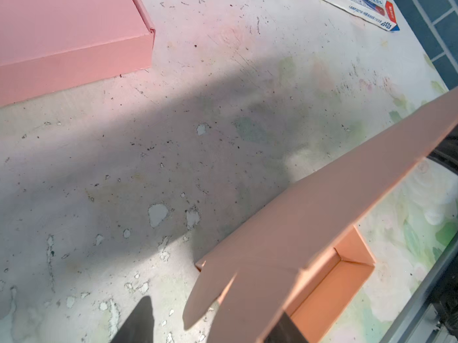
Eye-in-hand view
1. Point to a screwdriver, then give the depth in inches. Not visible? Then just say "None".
None
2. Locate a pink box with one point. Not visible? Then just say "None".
[41, 20]
